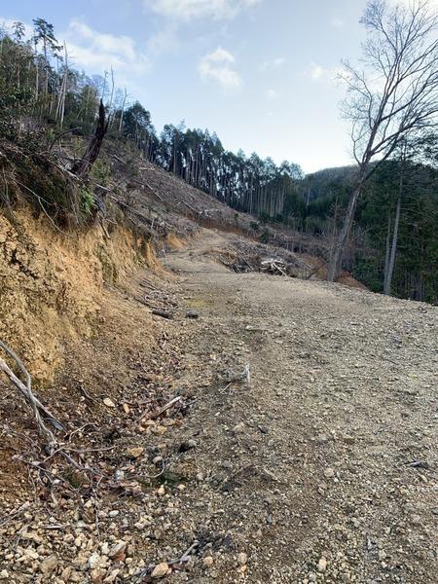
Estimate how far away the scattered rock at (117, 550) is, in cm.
194.6
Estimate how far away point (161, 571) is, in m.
1.85
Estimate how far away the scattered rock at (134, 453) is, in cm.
282.0
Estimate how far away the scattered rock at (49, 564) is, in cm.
178.6
